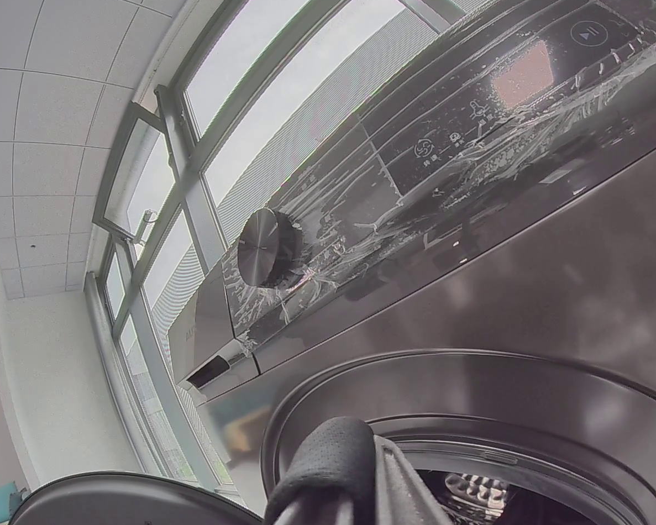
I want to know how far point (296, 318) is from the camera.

20.6 centimetres

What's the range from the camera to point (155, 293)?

228.1 centimetres

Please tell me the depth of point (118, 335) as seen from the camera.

314.0 centimetres

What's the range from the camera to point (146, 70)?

170.5 centimetres

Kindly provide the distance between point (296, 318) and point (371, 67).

116.3 centimetres

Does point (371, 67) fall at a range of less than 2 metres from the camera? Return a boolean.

true

